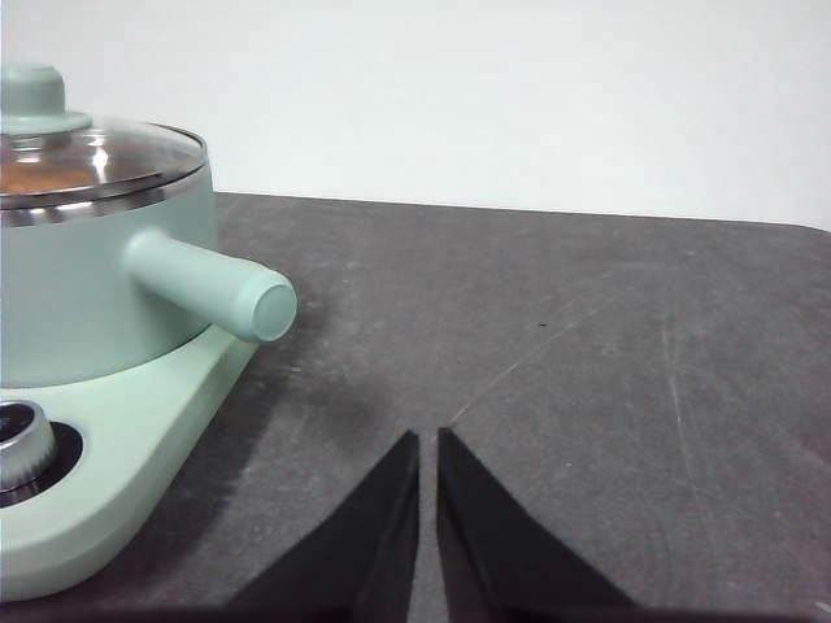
<question>Let's figure out how wide the nudged handle at (235, 292) is.</question>
<answer>about 27 millimetres</answer>
<question>Depth reading at the nudged handle at (235, 292)?</question>
<answer>about 234 millimetres</answer>
<question>Give me the range from the camera to the pot.</question>
<answer>about 268 millimetres</answer>
